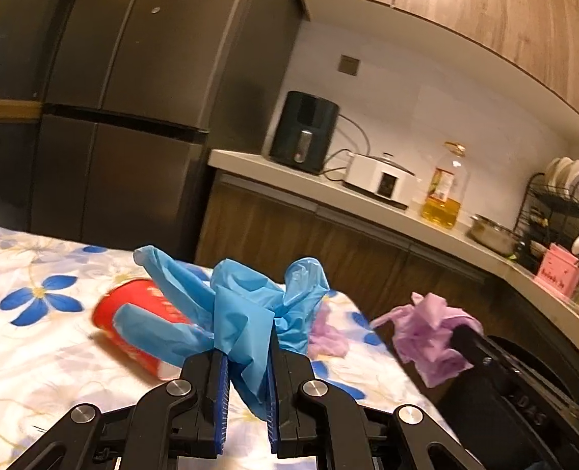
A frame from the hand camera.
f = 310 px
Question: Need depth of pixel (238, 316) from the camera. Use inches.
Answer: 3.9 in.

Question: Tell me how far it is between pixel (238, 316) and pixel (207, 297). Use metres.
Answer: 0.020 m.

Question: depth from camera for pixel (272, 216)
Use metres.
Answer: 0.903 m.

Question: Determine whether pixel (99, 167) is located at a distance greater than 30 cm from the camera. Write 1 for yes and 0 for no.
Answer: 1

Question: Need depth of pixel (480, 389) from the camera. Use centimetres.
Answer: 29.0 cm.

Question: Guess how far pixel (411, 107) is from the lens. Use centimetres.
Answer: 126.8 cm.

